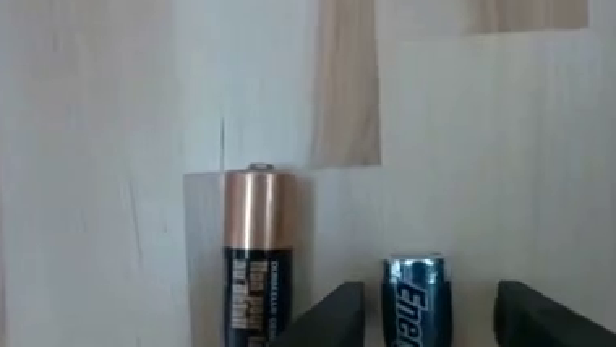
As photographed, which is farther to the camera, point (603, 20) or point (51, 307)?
point (51, 307)

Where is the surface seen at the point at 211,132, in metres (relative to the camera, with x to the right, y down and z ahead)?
(-0.018, -0.008, 0.106)

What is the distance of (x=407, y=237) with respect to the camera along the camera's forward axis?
0.321ft

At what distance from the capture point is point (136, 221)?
109 millimetres

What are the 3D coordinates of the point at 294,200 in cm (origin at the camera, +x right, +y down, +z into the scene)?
(-0.2, 0.5, 10.1)

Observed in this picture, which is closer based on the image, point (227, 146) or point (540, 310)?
point (540, 310)

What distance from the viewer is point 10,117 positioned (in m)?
0.115

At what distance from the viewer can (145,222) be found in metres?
0.109

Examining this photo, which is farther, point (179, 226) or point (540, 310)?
point (179, 226)

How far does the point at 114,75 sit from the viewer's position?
11.0 centimetres

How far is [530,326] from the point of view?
79mm

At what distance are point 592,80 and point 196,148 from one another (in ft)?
0.246

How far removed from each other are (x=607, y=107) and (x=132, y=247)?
95 mm

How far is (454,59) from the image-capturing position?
0.096m

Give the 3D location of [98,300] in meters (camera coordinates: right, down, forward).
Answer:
(-0.042, 0.026, 0.112)

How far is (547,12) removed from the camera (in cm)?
9.2

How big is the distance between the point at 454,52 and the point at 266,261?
5.1cm

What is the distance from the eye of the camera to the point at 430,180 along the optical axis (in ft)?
0.318

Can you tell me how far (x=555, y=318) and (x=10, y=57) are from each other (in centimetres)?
11.4

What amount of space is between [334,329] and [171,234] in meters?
0.043
